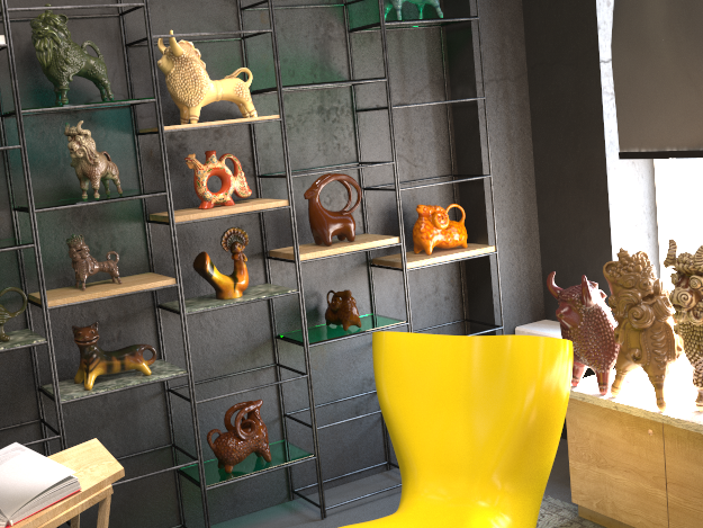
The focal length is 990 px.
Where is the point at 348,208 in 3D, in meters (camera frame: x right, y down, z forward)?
(-0.02, -0.24, 4.29)

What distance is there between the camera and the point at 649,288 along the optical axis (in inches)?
131

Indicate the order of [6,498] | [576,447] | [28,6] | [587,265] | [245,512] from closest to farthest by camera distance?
[6,498], [28,6], [576,447], [245,512], [587,265]

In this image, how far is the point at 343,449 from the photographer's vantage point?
14.4 ft

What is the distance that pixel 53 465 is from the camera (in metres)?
3.01

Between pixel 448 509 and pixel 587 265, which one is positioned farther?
pixel 587 265

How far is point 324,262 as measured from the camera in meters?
4.25

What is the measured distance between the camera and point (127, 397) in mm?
3826

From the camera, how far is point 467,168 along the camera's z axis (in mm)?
4524

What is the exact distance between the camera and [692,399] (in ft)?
11.3

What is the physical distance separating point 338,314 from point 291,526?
2.84 ft

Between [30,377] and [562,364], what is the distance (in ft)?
6.25

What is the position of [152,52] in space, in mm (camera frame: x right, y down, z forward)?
(-708, -752, 3487)

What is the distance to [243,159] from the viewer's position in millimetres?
4009

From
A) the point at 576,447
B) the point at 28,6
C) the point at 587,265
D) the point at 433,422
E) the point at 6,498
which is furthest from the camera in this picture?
the point at 587,265

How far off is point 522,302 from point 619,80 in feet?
3.62

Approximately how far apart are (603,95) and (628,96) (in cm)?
14

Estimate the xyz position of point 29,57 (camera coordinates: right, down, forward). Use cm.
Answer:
(-116, -74, 352)

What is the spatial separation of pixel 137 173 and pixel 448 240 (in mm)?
1378

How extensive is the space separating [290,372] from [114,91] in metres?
1.37

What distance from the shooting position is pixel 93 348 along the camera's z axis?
3.54m

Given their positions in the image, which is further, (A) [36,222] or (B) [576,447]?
(B) [576,447]

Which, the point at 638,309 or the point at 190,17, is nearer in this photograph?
the point at 638,309
